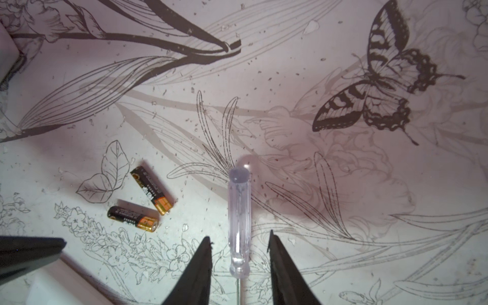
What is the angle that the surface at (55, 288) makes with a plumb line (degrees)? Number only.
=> 80
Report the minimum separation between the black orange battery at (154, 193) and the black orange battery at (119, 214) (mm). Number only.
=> 11
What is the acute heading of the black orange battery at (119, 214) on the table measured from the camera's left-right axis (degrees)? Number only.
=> 13
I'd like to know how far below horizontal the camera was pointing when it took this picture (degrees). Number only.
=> 80
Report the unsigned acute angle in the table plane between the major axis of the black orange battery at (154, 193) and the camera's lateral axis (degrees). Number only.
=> 49
